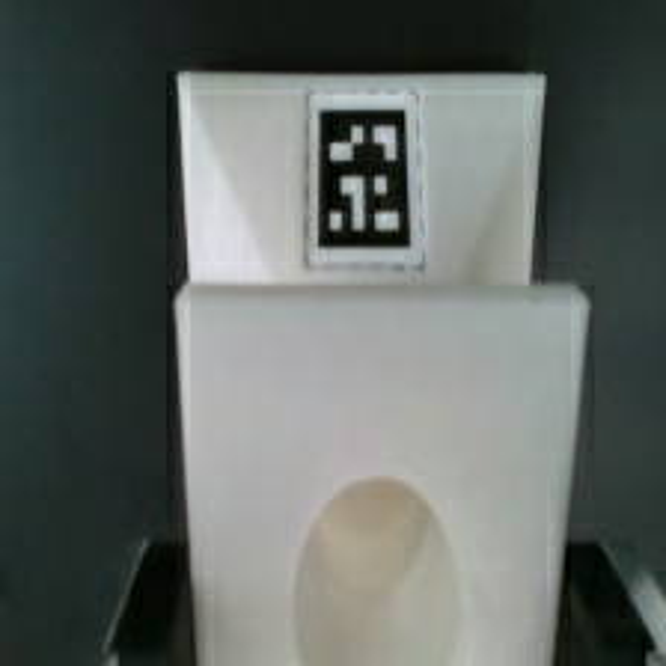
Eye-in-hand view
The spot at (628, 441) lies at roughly 0.138 m from the camera.
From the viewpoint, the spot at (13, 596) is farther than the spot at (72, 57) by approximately 0.025 m.
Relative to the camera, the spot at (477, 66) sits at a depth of 0.120 m.
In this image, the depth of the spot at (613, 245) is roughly 0.128 m.
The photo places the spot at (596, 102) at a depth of 0.122 m.
